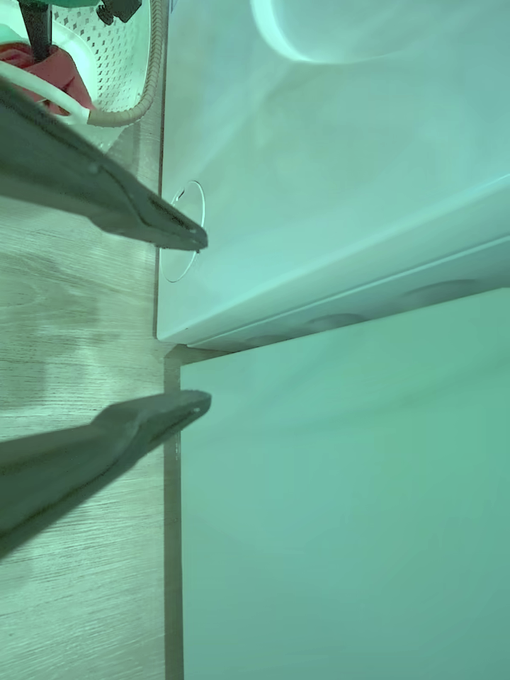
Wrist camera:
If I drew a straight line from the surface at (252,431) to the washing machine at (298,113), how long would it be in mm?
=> About 222 mm.
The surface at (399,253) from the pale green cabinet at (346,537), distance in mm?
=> Best guess: 146 mm.
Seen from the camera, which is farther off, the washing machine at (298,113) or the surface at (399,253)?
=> I'd go with the washing machine at (298,113).
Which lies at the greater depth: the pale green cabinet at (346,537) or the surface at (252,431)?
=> I think the surface at (252,431).
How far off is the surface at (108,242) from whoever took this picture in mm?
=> It's about 414 mm away.
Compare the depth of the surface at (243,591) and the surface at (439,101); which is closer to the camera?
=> The surface at (439,101) is nearer.
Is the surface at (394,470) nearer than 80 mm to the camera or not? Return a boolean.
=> False
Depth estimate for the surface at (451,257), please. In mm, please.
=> It's 163 mm away.
